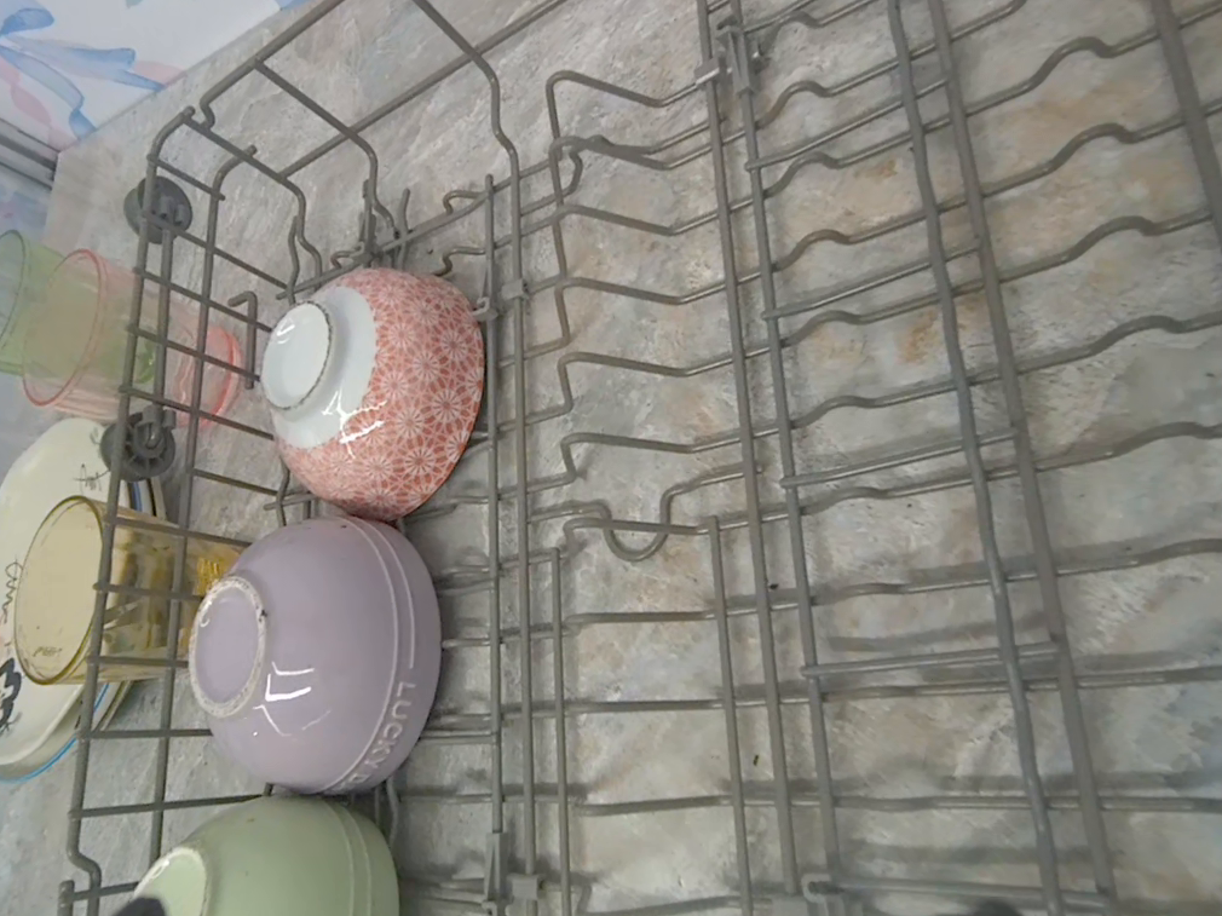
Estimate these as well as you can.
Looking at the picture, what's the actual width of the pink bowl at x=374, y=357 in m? About 0.096m across.
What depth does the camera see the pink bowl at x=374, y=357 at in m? 0.342m.
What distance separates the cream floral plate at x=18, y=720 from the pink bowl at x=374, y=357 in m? The distance is about 0.337m.
